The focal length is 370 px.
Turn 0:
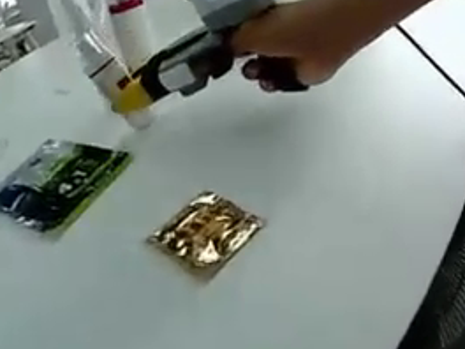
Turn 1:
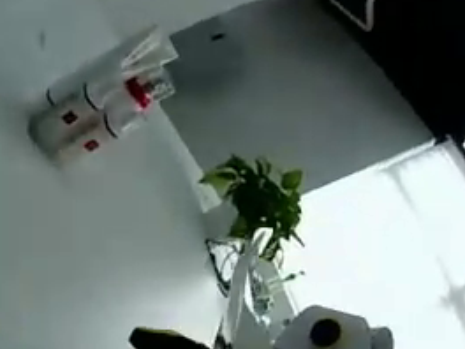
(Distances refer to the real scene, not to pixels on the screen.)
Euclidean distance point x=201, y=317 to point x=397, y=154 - 2546 mm
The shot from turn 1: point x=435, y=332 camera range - 2167 mm
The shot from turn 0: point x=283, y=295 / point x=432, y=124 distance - 237 mm
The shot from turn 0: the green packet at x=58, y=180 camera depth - 346 mm
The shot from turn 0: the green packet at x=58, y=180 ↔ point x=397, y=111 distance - 347 mm
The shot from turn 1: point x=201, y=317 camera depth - 739 mm
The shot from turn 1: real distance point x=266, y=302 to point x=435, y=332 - 1746 mm
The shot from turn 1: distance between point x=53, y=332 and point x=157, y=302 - 283 mm
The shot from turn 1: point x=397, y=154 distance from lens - 2813 mm
